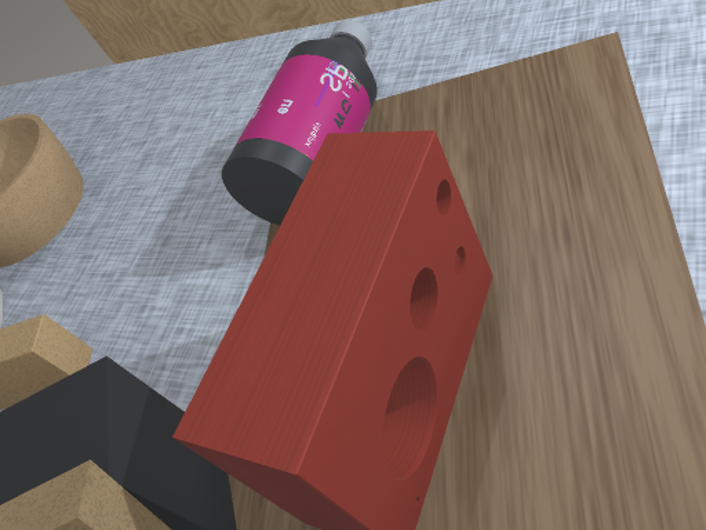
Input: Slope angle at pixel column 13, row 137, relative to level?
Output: 84 degrees
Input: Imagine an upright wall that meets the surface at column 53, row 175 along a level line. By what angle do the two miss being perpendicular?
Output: 82 degrees
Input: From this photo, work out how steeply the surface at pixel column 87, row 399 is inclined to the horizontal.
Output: 0 degrees
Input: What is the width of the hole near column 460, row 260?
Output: 1.3 cm
